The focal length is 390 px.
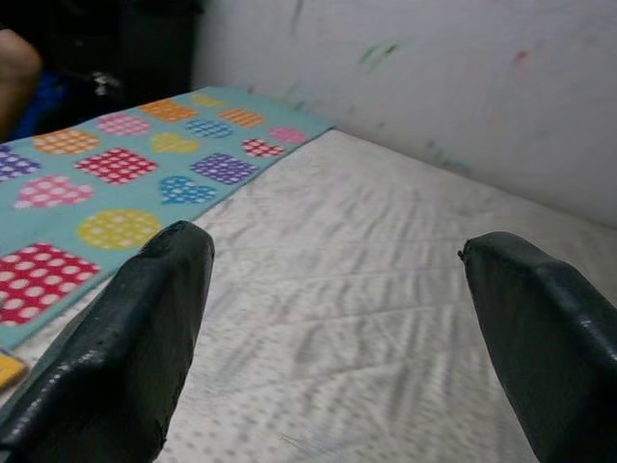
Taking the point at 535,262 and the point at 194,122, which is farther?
the point at 194,122

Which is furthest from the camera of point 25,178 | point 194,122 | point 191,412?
point 194,122

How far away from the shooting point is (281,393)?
0.485 m

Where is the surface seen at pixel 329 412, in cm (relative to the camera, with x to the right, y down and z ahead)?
(2.5, 22.0, 47.7)

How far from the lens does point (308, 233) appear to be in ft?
2.596

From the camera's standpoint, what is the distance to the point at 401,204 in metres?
0.997

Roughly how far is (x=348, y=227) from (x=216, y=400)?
477 mm

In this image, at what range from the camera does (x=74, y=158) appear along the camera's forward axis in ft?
2.759

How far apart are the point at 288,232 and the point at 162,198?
0.858 feet

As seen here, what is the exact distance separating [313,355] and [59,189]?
57.1 cm

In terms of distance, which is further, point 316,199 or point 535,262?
point 316,199

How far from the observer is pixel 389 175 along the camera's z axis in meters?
1.143

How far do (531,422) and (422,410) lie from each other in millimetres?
486

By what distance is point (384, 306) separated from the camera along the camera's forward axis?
66.1cm

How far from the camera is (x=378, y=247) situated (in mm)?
806

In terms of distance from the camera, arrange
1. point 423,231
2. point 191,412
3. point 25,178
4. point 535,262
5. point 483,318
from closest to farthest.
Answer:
point 535,262 → point 483,318 → point 191,412 → point 25,178 → point 423,231

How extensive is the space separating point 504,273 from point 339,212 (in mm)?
808

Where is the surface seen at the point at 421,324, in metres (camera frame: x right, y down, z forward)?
(0.184, 0.155, 0.645)

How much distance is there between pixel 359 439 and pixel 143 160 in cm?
73.3

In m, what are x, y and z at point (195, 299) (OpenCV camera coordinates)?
(-0.025, 0.016, 0.088)

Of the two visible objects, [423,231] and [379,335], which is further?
[423,231]

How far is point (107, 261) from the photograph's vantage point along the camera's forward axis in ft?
1.996

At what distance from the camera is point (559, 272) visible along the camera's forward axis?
0.236ft
